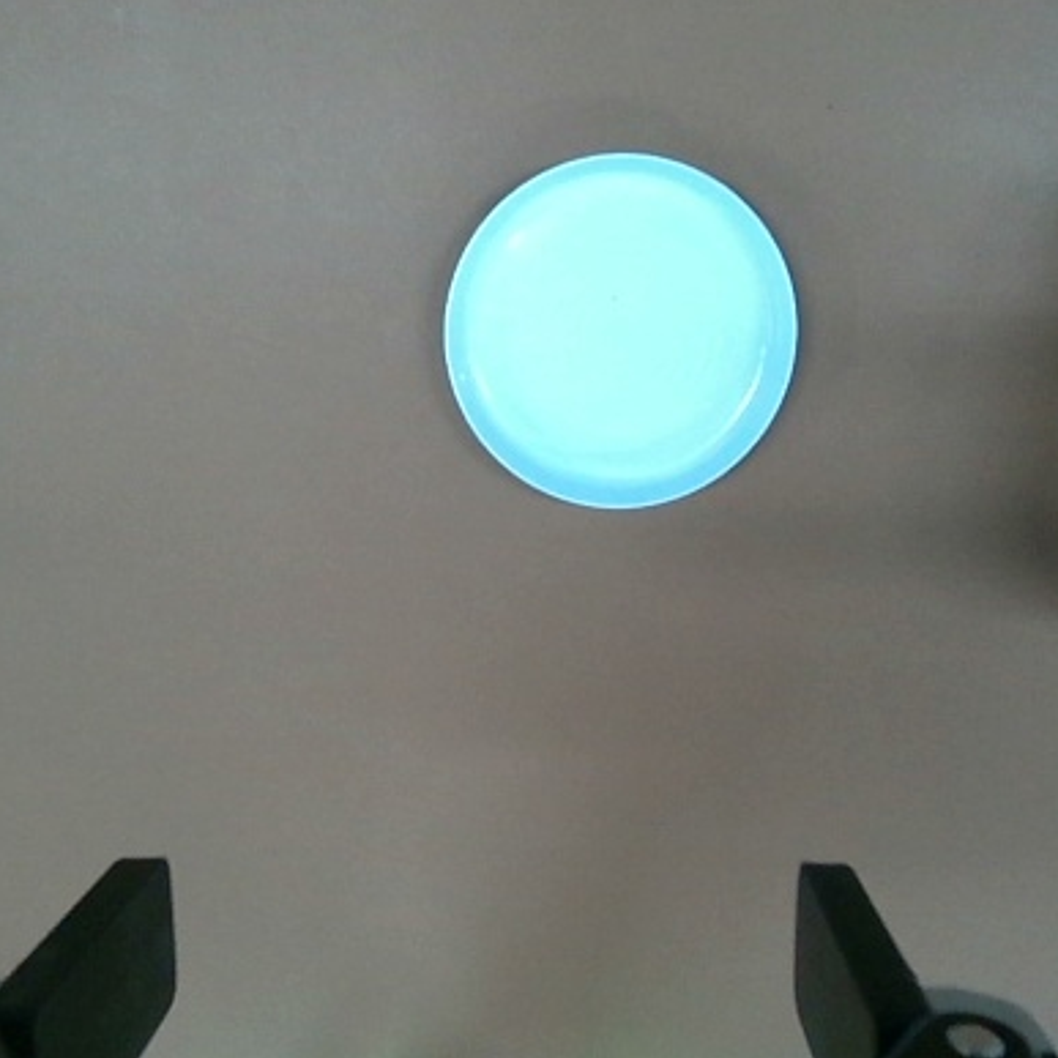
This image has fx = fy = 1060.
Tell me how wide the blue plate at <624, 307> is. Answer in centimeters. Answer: My estimate is 18.4 cm.
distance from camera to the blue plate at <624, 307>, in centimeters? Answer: Approximately 56.5 cm.
